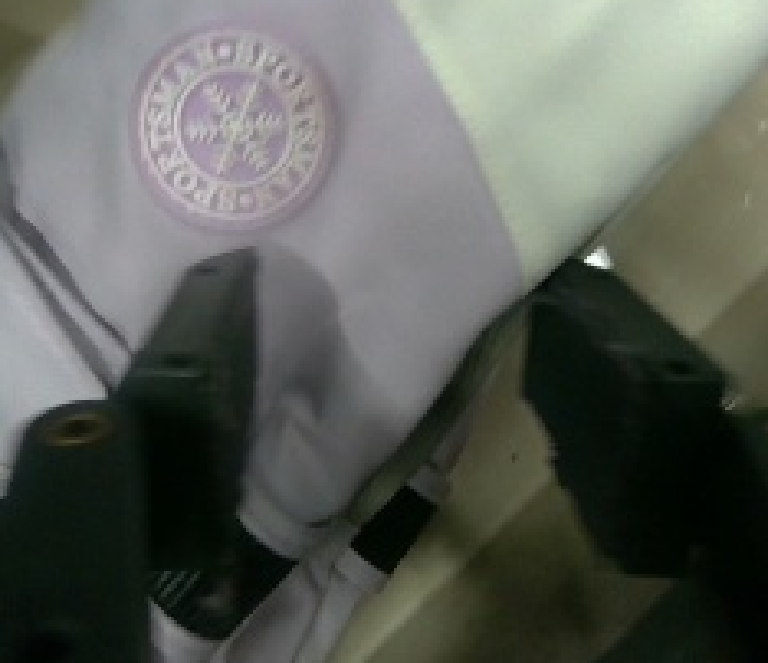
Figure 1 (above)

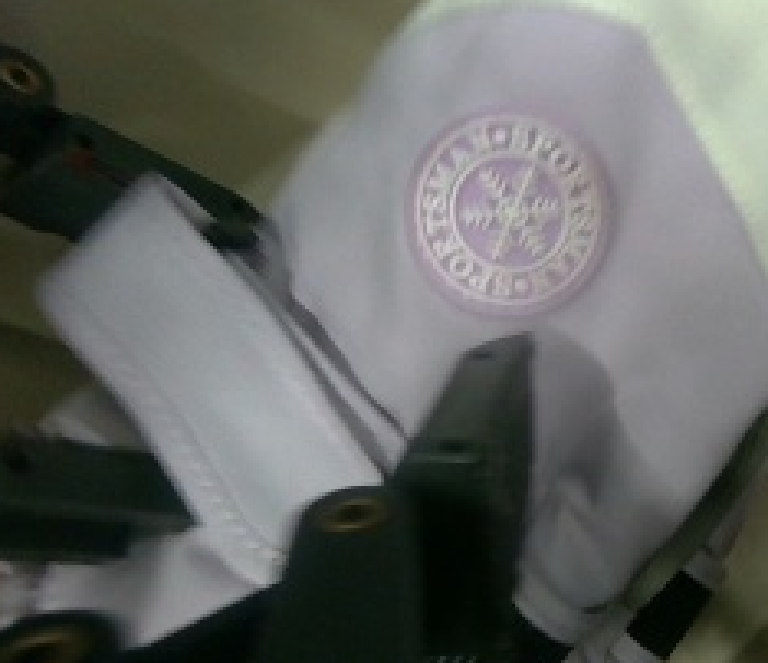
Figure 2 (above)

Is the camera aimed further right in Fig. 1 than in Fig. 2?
Yes
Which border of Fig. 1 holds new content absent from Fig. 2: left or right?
Right
